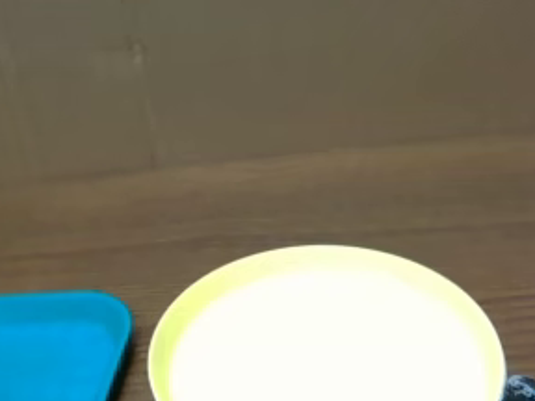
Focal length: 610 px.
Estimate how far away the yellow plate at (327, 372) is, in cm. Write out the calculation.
True size ≈ 17.9 cm
Edge pixels: (149, 367), (504, 367)
Size in pixels = 504 - 149 = 355 px
Depth = focal length × true size / size in pixels = 610 × 17.9 / 355 = 30.8 cm
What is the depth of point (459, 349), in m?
0.32
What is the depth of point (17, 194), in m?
0.65
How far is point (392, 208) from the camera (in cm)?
48.7
